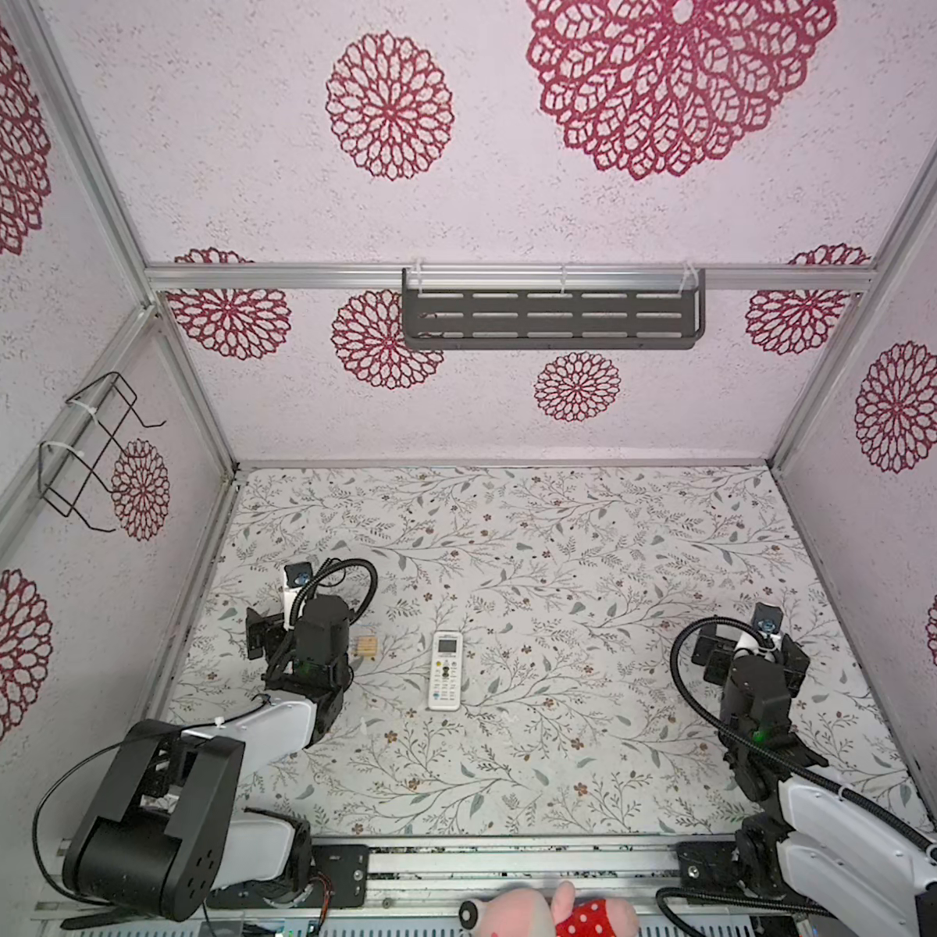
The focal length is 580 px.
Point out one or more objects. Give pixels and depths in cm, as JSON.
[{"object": "pink plush toy", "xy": [513, 911], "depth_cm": 67.4}]
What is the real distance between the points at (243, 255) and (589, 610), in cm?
82.0
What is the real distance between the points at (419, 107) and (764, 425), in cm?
88.4
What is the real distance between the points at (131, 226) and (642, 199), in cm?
78.1
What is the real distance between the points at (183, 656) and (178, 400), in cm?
48.1
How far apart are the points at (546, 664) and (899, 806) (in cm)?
52.4
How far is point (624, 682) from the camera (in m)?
0.930
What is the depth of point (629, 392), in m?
1.160
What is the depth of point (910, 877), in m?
0.468
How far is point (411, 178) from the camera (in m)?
0.847
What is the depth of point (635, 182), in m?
0.857
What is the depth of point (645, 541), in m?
1.108
